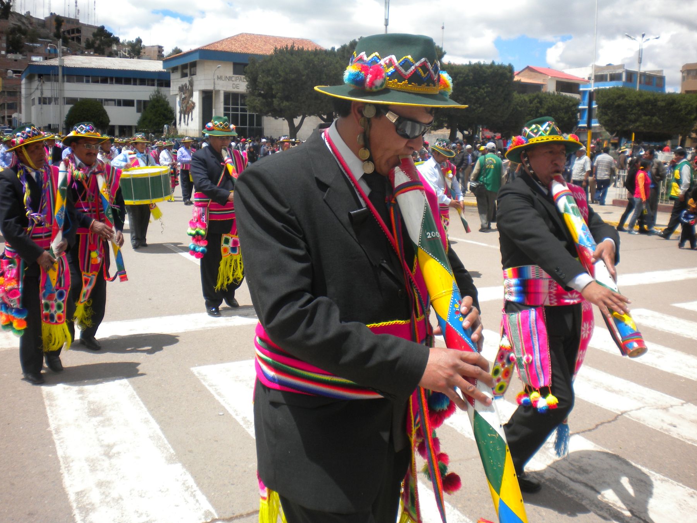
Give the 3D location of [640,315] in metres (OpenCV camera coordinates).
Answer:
(3.49, 0.65, 7.46)

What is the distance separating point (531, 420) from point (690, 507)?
1.03 meters

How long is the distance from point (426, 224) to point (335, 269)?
342 mm

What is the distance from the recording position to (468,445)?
417 cm

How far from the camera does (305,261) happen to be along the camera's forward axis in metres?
1.76

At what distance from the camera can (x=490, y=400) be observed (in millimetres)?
1754

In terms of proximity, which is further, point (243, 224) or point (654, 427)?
point (654, 427)

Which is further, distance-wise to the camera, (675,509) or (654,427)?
(654,427)

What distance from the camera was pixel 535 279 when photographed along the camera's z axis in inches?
138

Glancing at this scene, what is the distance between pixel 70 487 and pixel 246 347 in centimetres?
265

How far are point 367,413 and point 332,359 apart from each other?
15.2 inches

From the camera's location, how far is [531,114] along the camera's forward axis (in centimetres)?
6793

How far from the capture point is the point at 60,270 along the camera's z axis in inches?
212

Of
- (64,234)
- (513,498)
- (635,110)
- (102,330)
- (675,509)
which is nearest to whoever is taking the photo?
(513,498)

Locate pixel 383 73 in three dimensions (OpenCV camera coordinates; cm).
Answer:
(11, -57, 189)

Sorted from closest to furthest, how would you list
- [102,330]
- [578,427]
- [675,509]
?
[675,509] → [578,427] → [102,330]

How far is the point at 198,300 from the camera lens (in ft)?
25.9

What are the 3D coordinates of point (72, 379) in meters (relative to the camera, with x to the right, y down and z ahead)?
(-2.30, 0.99, 5.20)

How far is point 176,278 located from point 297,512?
756cm

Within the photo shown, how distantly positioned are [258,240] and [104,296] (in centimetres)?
483

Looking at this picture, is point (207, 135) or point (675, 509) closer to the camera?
point (675, 509)

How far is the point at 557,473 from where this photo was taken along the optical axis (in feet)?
12.5

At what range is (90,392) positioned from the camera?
16.2 feet
